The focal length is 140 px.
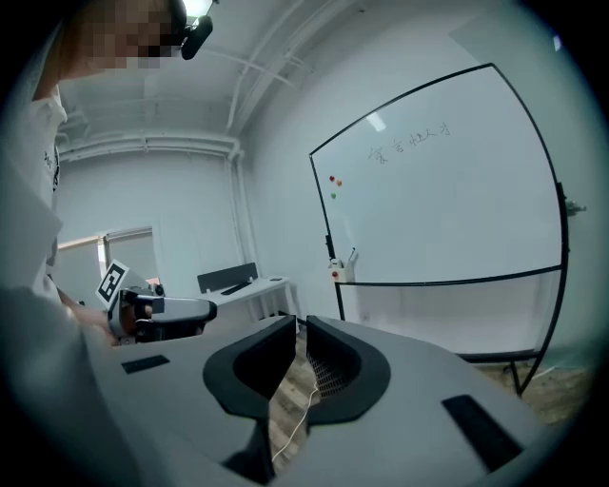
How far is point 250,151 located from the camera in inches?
92.08

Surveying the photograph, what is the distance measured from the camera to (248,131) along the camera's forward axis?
232.8cm

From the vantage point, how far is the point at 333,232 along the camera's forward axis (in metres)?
0.872

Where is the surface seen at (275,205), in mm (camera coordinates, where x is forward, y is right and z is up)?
(1955, -366, 516)

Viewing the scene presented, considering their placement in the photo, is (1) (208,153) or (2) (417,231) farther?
(1) (208,153)

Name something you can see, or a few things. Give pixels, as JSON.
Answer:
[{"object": "black-framed whiteboard", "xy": [446, 191]}]

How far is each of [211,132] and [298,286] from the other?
2571mm

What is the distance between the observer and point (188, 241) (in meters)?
1.609

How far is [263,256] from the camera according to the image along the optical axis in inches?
89.54

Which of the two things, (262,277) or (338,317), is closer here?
(338,317)

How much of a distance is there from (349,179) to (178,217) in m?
2.053

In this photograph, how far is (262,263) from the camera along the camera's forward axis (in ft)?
7.410

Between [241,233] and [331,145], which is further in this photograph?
[241,233]

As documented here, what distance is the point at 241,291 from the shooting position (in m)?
1.461

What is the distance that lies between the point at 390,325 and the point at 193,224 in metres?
2.483

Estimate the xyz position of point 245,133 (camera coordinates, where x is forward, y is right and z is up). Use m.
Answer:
(2.332, -1.117, 2.157)

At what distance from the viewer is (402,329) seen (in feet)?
3.053

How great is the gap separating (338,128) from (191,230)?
2.077 m
